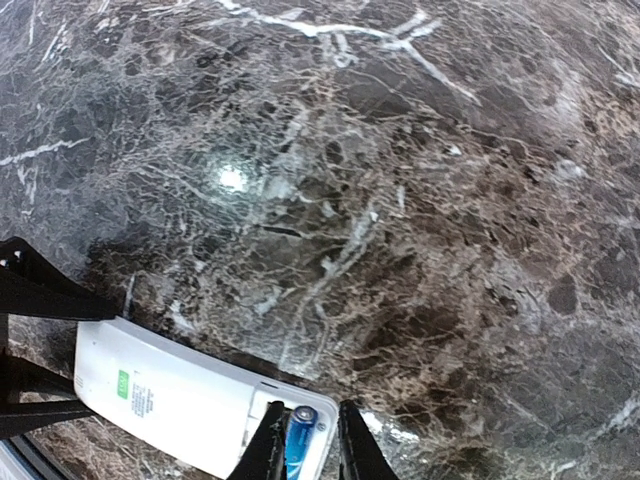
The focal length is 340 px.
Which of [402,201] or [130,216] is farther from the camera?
[130,216]

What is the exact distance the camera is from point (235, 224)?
152 millimetres

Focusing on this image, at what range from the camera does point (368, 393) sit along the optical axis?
135mm

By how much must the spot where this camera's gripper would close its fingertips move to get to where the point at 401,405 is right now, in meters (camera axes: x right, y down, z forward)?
(0.038, 0.018, 0.037)

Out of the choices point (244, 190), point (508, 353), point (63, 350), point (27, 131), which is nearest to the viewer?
point (508, 353)

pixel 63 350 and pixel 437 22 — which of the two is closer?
pixel 437 22

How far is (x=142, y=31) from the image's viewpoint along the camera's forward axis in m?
0.177

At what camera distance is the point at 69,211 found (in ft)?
0.589

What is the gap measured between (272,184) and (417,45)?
0.313 feet

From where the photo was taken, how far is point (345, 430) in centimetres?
7.5

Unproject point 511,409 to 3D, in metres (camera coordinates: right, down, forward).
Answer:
(0.088, 0.073, 0.120)

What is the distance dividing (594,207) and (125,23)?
0.298 m

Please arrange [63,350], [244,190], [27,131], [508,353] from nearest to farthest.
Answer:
1. [508,353]
2. [244,190]
3. [63,350]
4. [27,131]

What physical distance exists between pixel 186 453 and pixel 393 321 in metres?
0.114

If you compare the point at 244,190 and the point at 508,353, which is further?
the point at 244,190

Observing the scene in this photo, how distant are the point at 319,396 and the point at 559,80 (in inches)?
7.24

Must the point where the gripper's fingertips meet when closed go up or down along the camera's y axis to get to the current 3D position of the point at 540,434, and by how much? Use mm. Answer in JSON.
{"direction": "down", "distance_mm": 36}

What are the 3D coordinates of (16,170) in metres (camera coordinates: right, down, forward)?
(-0.236, -0.057, 0.201)

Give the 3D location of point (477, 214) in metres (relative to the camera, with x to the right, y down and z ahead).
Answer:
(0.068, -0.011, 0.129)

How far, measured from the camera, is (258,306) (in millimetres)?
147

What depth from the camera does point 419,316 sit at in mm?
132

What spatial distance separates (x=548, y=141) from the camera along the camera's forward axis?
0.123 m

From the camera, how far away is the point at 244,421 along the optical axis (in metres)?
0.129

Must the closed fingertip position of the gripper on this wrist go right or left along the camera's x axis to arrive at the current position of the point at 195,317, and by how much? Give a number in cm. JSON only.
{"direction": "left", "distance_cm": 5.5}

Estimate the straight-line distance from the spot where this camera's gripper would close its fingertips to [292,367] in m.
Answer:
0.050

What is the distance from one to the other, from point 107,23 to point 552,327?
1.080 ft

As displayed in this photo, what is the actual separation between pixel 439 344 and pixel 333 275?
0.053m
